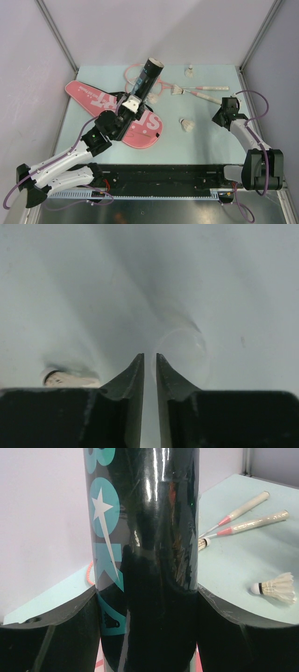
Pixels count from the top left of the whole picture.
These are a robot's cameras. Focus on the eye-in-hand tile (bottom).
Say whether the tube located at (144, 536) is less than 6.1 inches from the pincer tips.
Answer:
Yep.
